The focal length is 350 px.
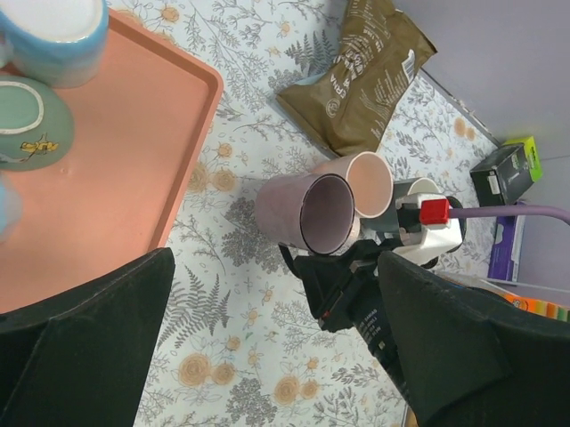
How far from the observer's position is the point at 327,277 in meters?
0.35

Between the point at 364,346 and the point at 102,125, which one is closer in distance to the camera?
the point at 102,125

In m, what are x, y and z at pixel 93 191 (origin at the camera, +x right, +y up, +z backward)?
(-0.191, 0.026, -0.360)

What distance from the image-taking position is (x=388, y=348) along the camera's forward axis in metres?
0.28

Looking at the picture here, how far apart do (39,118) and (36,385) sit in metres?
0.28

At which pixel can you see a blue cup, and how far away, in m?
(50, 35), 0.264 m

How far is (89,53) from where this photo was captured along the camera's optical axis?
0.966 ft

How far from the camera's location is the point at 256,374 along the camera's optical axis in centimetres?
47.2

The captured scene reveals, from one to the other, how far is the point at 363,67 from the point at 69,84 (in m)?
0.38

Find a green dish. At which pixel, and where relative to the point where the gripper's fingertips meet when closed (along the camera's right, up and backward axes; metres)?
[22,120], offset (-0.204, 0.095, -0.127)

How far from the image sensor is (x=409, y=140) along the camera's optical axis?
63.7cm

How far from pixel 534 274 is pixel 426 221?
68.7 centimetres

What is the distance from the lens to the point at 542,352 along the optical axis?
0.06 m

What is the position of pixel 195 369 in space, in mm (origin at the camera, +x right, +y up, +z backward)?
(-102, -189, -429)

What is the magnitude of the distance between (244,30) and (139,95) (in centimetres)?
17.9

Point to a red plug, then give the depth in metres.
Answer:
[434, 212], 0.252 metres

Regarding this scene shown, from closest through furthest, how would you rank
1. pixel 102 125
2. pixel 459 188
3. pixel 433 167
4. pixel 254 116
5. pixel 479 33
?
pixel 102 125 → pixel 254 116 → pixel 479 33 → pixel 433 167 → pixel 459 188

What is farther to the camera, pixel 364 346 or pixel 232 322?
pixel 364 346

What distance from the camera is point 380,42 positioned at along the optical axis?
502mm

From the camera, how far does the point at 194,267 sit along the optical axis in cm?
42.9
